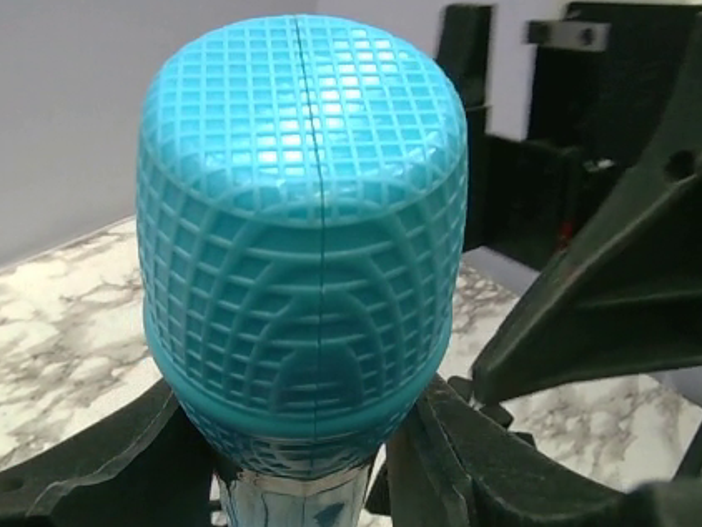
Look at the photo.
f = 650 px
**I'm trying to tell which is farther from the camera, the spot at pixel column 405, row 494 or the spot at pixel column 563, row 426.**
The spot at pixel column 563, row 426

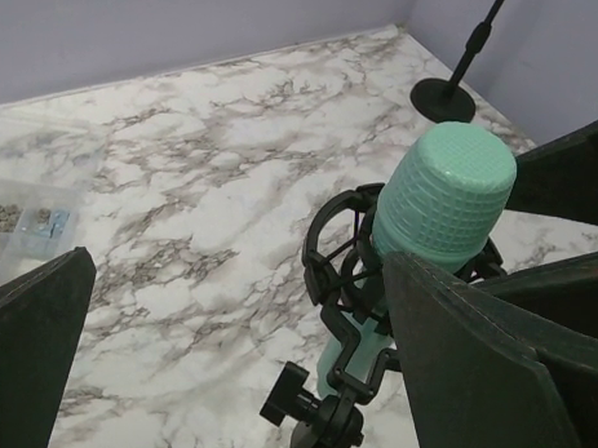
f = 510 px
**I'm trying to tell which is farther from the camera, the spot at pixel column 512, row 27 or the spot at pixel column 13, row 185.**
The spot at pixel column 512, row 27

